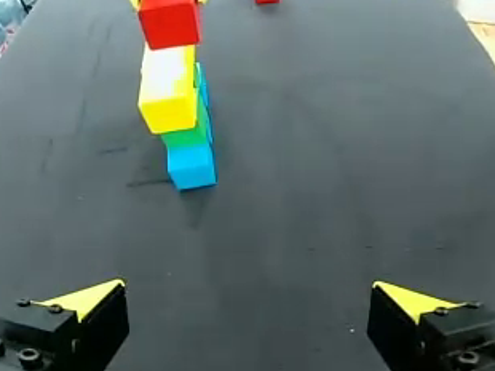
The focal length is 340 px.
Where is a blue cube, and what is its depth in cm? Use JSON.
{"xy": [190, 163], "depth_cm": 24.0}
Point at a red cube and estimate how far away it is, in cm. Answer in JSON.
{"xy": [170, 11], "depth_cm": 16.1}
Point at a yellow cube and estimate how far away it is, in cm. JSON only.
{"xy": [170, 99], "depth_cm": 19.4}
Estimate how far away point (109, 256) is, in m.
0.24
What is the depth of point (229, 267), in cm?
22.8
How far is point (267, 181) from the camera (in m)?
0.26
